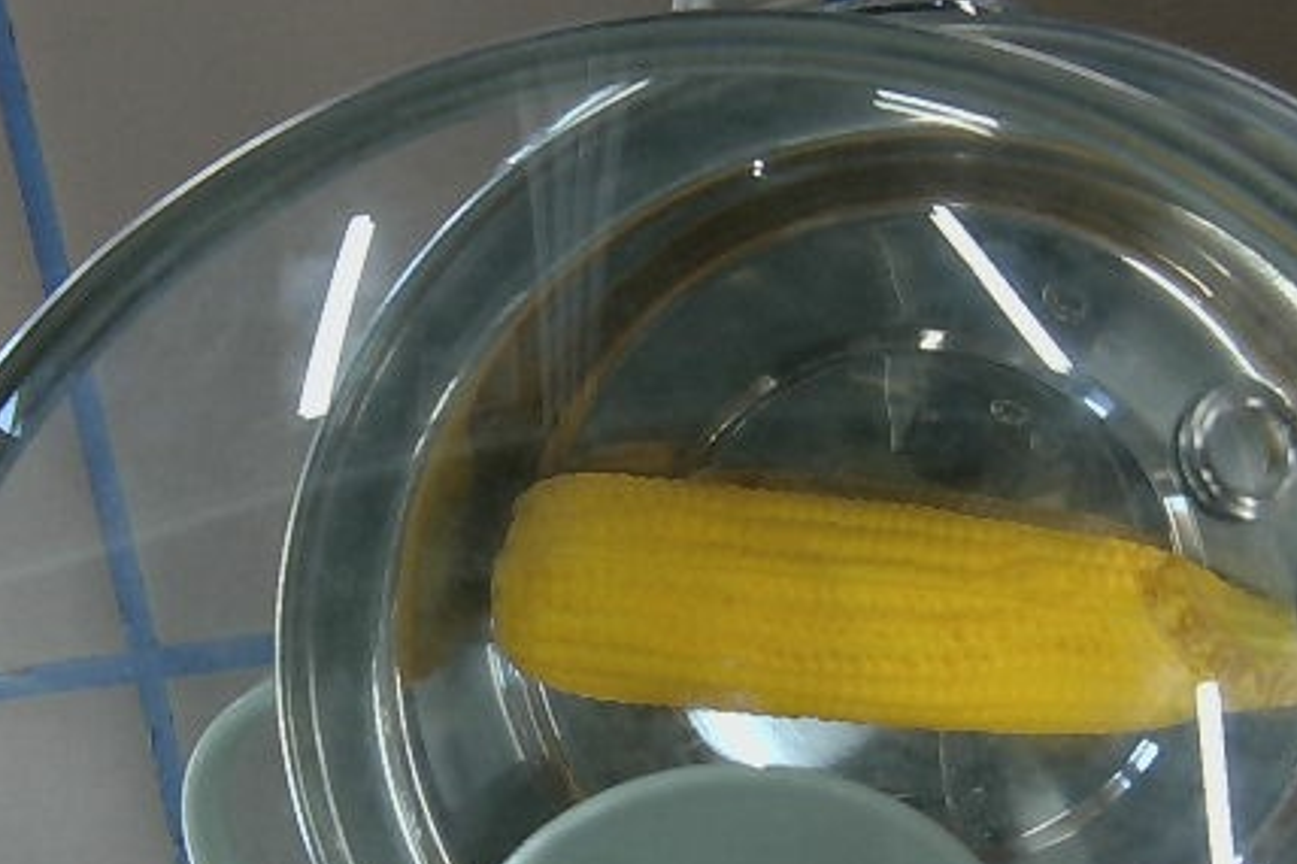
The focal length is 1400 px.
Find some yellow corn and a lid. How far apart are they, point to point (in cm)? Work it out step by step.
Yellow corn: at (668, 592), depth ≈ 25.3 cm
Lid: at (1031, 298), depth ≈ 23.7 cm
Difference across the image ≈ 7.9 cm
Depth difference = 25.3 − 23.7 = 1.6 cm
Total distance = √(difference across the image² + depth difference²) = √(7.9² + 1.6²) = 8.1 cm
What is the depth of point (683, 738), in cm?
28.4
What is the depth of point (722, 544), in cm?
25.5
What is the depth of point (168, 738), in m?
0.429
